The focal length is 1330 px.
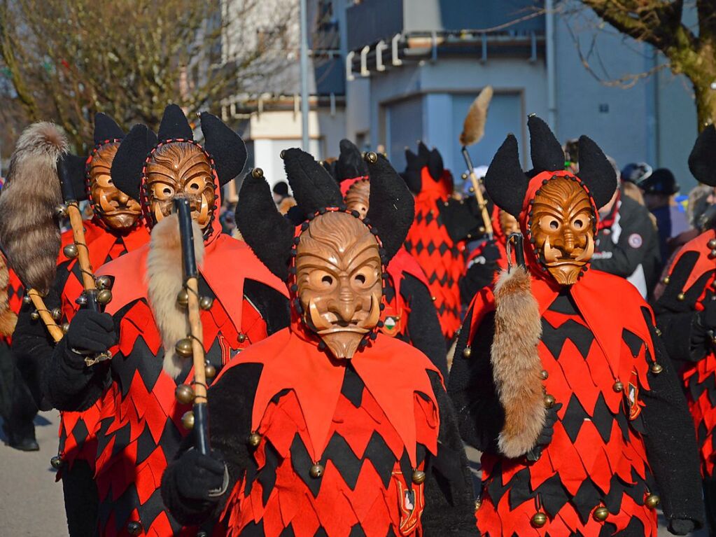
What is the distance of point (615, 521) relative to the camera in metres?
4.37

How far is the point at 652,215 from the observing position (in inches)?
389

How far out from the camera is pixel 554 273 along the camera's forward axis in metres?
4.54

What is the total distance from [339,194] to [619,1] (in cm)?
743

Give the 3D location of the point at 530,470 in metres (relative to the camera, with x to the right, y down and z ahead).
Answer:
(0.58, 0.67, 4.45)

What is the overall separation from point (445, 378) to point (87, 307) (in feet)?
11.2

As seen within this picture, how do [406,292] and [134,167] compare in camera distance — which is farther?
[406,292]

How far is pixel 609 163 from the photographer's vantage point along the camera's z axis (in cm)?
484

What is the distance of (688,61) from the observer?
34.9 feet

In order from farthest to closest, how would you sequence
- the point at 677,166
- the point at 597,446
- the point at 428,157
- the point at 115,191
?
1. the point at 677,166
2. the point at 428,157
3. the point at 115,191
4. the point at 597,446

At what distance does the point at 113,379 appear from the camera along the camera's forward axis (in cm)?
455

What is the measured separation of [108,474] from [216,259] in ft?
2.69

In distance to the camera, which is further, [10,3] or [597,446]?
[10,3]

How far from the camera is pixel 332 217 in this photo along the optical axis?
3.67 meters

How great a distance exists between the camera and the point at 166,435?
4.35 m

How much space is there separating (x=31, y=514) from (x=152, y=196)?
3.85 meters

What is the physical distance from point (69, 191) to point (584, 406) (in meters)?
1.91

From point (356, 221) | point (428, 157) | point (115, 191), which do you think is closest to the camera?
point (356, 221)

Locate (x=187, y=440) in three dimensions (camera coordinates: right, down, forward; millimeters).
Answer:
(-439, 441, 3430)

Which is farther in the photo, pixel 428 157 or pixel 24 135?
pixel 428 157

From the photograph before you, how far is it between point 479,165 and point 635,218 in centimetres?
1270

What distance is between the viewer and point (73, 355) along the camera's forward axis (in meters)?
4.07

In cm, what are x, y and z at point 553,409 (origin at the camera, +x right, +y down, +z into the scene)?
(64, 46, 434)
